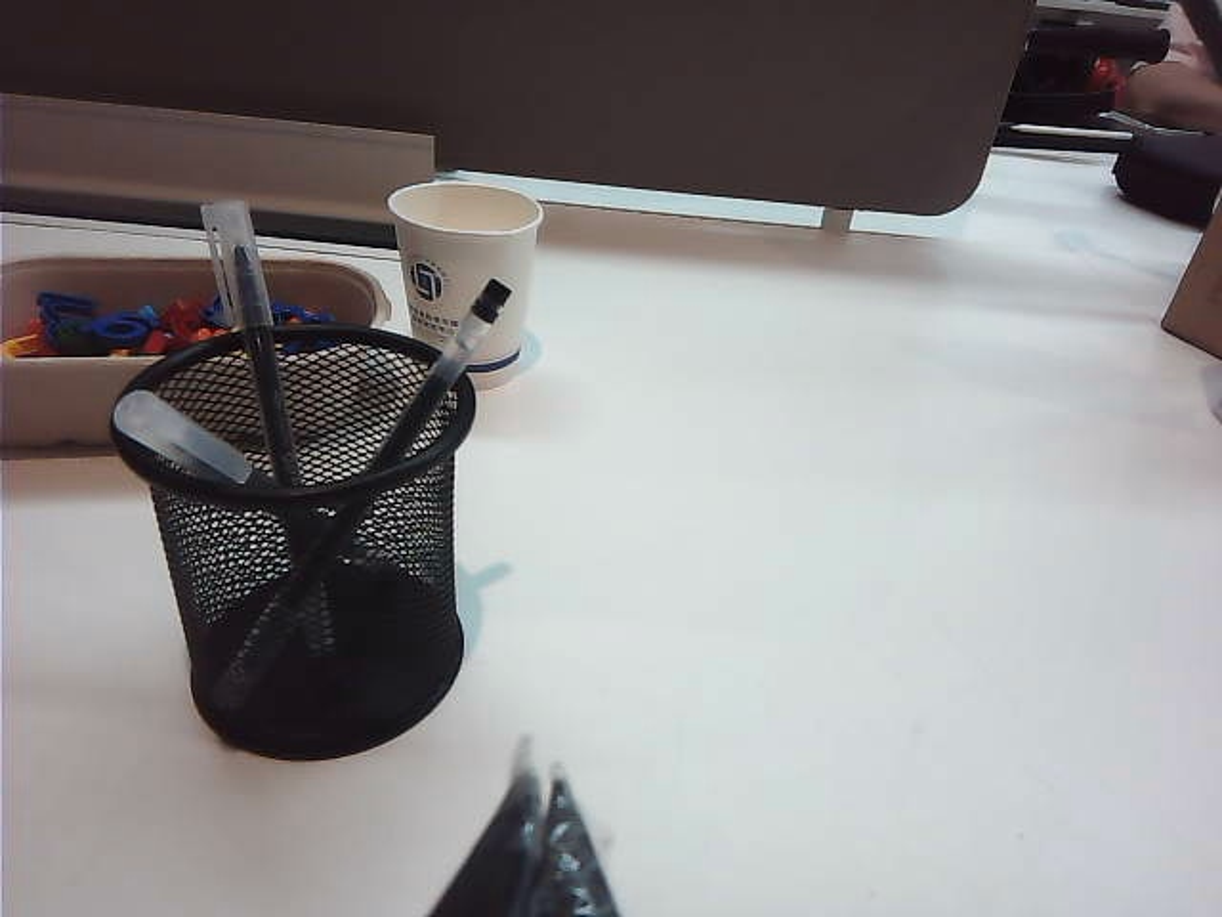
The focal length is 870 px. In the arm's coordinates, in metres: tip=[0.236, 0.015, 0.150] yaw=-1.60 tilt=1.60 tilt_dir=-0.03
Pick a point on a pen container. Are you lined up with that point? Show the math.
Pen container: at (308, 545)
Spot straight below the gripper: below the image
Gap right in the image ≈ -0.066 m
Gap up in the image ≈ 0.107 m
Image right, in the arm's axes = (cos(yaw), sin(yaw)) = (cos(-1.60), sin(-1.60)) = (-0.029, -1.000)
Image up, in the arm's axes = (-sin(yaw), cos(yaw)) = (1.000, -0.029)
Move = gap right * image right + gap up * image up = -0.066 * (-0.029, -1.000) + 0.107 * (1.000, -0.029) = (0.109, 0.063) m
Goal = tip + move = (0.236, 0.015) + (0.109, 0.063) = (0.345, 0.078) m
Distance to move = sqrt(0.109^2 + 0.063^2) = 0.126 m
Lined up (within 0.02 m)? 0.126 >= 0.02, so no
